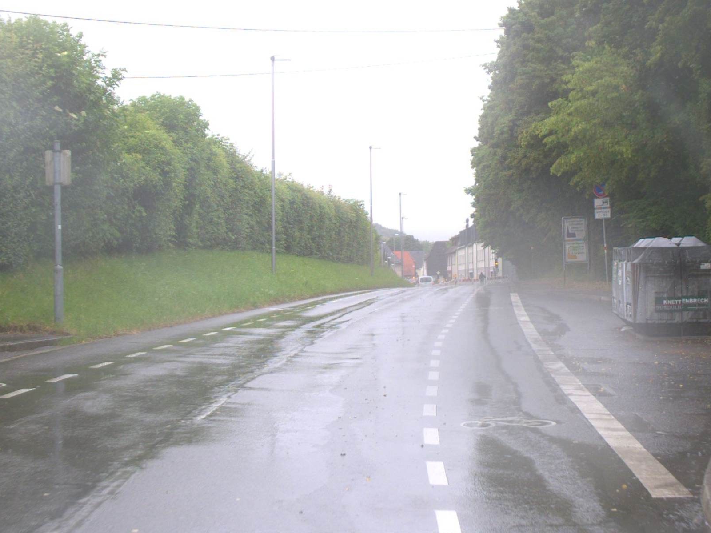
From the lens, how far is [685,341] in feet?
79.9

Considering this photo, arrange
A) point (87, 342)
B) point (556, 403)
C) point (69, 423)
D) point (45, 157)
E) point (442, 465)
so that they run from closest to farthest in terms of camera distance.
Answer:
point (442, 465)
point (556, 403)
point (87, 342)
point (69, 423)
point (45, 157)

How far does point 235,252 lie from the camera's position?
4911 centimetres

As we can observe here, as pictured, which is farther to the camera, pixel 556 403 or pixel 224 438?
pixel 556 403

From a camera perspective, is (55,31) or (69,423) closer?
(69,423)

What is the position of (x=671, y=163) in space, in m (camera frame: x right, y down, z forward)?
(8.10, -2.62, 39.06)

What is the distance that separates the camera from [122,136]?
3136 centimetres

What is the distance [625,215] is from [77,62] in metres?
24.9

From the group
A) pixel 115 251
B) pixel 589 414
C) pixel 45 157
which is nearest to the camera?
pixel 589 414

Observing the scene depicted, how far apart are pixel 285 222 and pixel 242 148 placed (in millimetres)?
11418

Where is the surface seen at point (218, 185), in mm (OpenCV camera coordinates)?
(-3914, -2315, 43638)

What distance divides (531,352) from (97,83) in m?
12.1

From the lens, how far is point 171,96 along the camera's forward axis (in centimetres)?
4364

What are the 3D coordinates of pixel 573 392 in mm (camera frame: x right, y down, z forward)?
(2312, 1338, 16223)

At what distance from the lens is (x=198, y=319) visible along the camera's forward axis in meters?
31.5

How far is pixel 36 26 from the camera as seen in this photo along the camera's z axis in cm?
2959

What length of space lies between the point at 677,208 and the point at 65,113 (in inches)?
828

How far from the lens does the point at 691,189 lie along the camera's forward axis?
43934 mm

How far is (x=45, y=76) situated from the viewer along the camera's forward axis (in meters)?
28.6

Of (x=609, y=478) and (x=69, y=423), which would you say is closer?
(x=609, y=478)

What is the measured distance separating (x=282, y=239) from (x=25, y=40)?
36191mm

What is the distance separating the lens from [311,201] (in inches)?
2783

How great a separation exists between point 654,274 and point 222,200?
2535 cm
